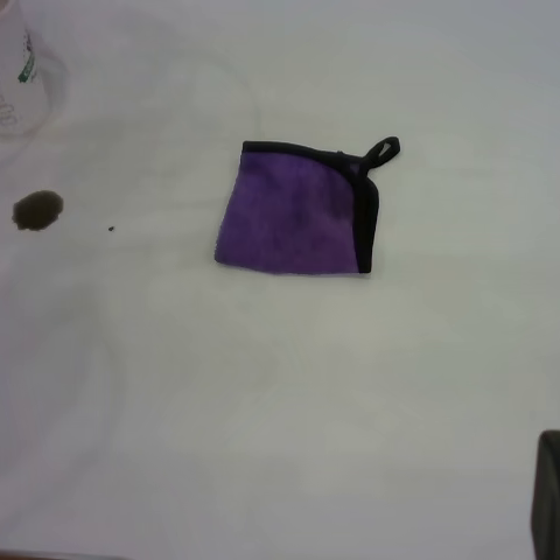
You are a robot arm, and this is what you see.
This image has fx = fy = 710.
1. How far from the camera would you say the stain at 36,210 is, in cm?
About 56.8 cm
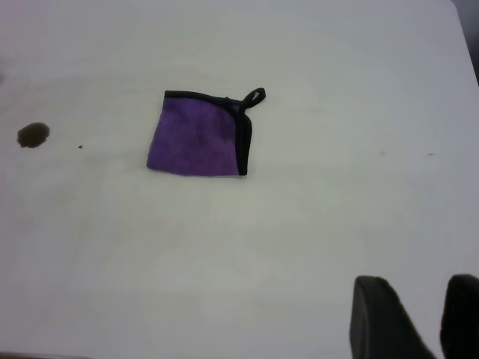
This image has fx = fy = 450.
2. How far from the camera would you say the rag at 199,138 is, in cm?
About 55.3 cm
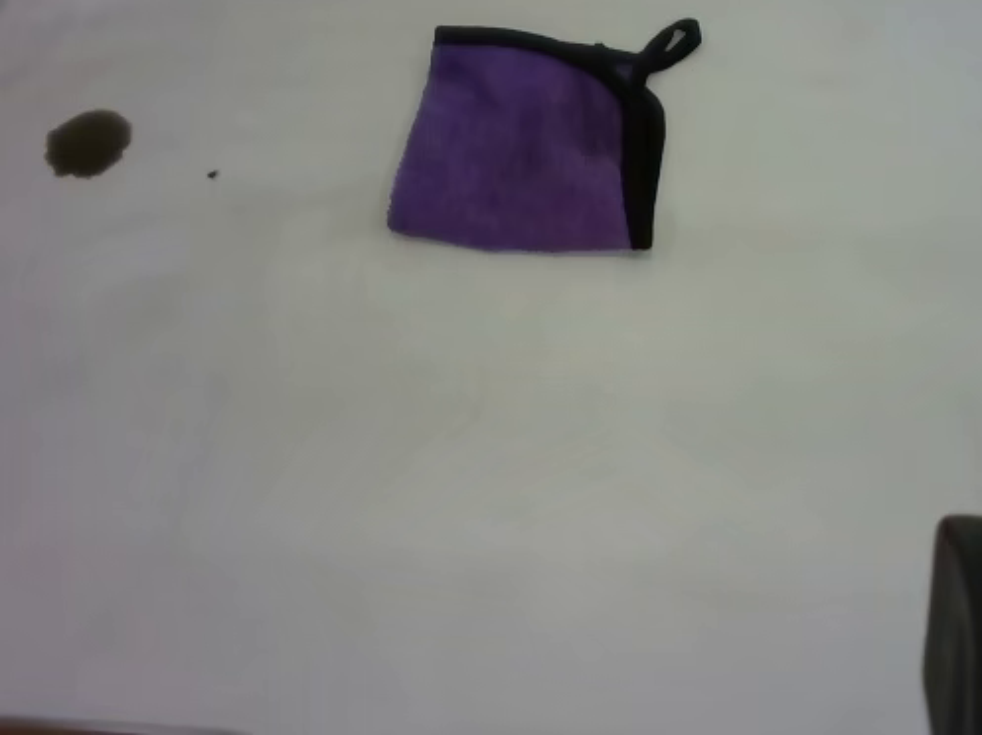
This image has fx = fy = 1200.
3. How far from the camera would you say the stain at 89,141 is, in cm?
About 56.9 cm
